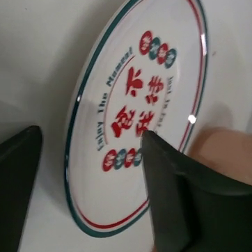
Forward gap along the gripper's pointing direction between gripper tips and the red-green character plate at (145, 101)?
69 millimetres from the fingertips.

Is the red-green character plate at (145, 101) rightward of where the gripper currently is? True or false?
true

